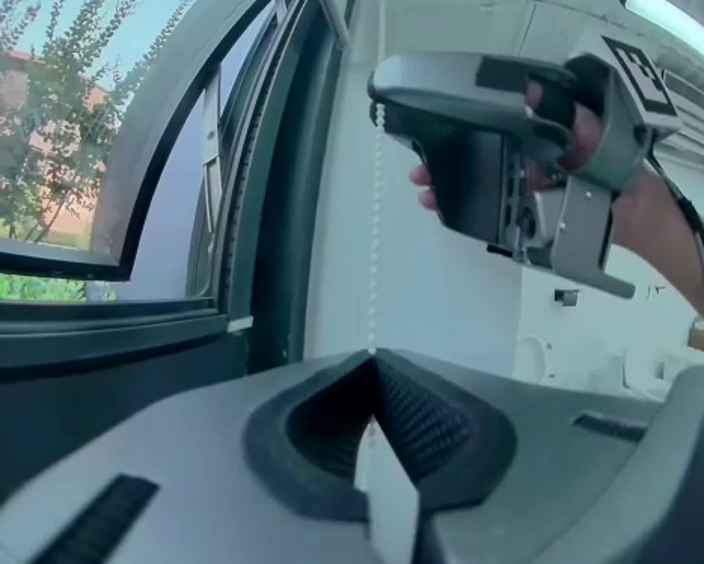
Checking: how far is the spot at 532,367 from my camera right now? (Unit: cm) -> Its depth is about 127.3cm.
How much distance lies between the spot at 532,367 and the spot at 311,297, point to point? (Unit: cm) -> 172.1cm or so.
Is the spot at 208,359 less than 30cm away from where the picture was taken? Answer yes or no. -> yes
